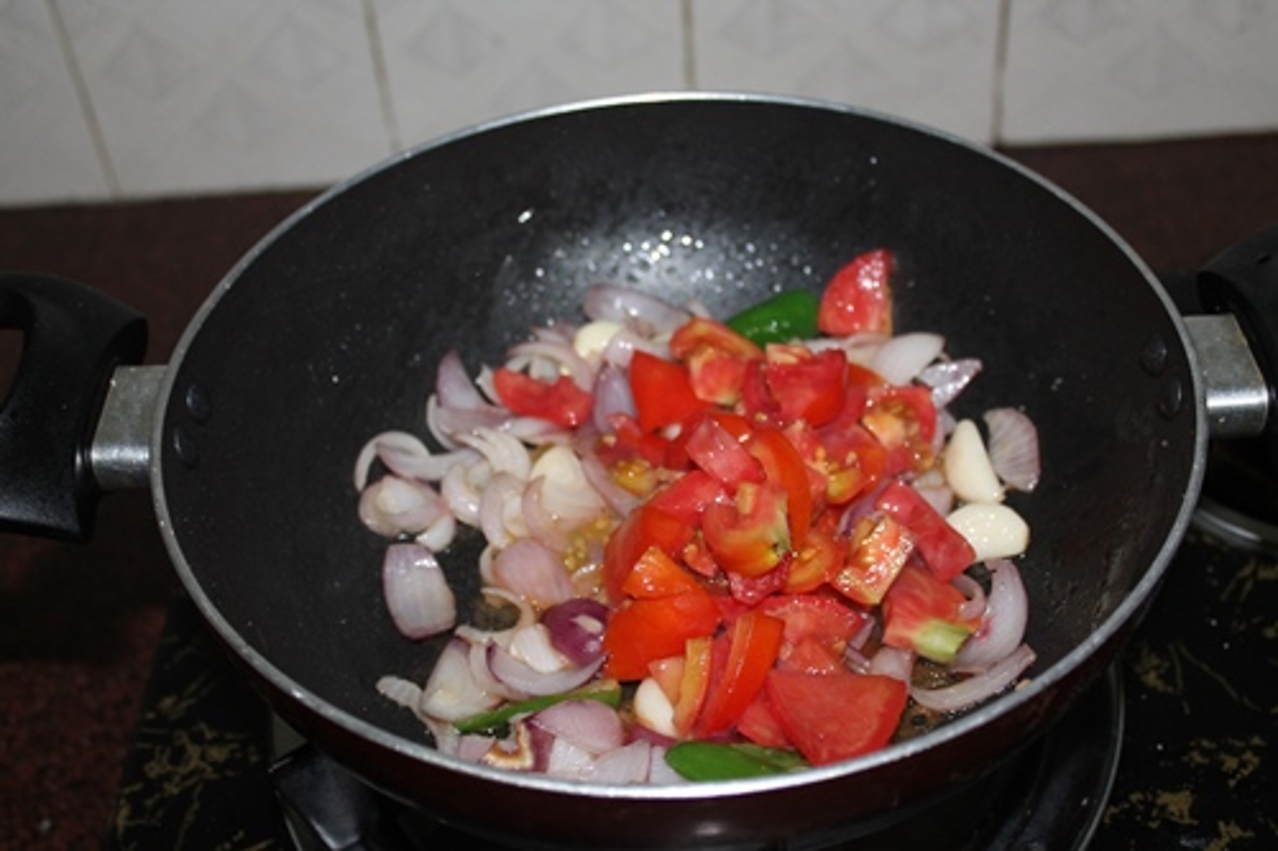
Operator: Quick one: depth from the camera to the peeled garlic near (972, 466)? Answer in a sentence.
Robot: The estimated depth of the peeled garlic near (972, 466) from the camera is 25.9 in.
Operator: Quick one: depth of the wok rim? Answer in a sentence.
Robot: The estimated depth of the wok rim from the camera is 18.9 in.
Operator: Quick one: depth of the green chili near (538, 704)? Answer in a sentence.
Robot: The estimated depth of the green chili near (538, 704) from the camera is 23.4 in.
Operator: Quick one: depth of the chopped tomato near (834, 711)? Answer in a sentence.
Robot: The estimated depth of the chopped tomato near (834, 711) from the camera is 22.0 in.
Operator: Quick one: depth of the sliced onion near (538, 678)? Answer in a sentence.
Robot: The estimated depth of the sliced onion near (538, 678) from the camera is 23.6 in.
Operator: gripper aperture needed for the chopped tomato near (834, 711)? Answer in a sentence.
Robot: Measured across, the chopped tomato near (834, 711) comes to 0.9 in.
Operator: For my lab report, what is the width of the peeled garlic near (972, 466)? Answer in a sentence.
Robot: In reality, the peeled garlic near (972, 466) is 0.5 in wide.
